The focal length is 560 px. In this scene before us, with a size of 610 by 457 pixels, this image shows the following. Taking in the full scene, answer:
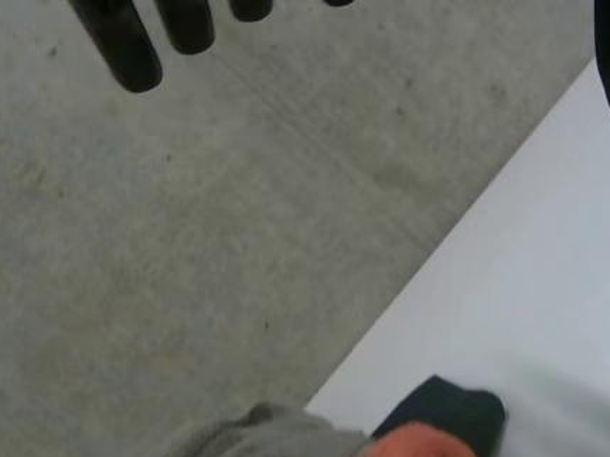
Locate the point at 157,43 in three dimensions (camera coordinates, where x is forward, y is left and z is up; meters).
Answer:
(0.653, 0.170, 0.216)

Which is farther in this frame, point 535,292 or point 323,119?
point 323,119

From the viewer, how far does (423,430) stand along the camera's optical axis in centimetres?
30.5

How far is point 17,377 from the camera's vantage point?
25.27 inches

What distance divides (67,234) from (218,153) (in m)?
0.190

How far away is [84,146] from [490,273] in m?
0.463

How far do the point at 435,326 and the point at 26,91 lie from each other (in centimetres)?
51.0

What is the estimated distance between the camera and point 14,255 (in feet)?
2.095

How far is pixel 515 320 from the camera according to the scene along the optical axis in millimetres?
410

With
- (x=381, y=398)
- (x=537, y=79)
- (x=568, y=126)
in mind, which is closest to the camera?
(x=381, y=398)

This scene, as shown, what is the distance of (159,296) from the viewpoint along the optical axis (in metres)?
0.660

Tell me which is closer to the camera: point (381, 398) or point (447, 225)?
point (381, 398)

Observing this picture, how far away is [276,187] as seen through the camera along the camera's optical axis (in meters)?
0.675

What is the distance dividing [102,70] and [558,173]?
51.3 cm

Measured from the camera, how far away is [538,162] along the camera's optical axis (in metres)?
0.611

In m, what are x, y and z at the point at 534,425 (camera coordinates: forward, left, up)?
(0.315, -0.133, -0.115)

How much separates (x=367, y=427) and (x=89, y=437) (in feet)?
1.121

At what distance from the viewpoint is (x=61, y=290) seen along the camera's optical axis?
2.119ft

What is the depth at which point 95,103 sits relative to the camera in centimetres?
64.6

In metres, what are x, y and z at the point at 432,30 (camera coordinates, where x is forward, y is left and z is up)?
(0.698, -0.165, 0.257)

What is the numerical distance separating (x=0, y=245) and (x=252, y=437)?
1.359 feet

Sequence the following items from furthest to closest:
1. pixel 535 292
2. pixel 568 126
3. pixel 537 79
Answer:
pixel 537 79 → pixel 568 126 → pixel 535 292
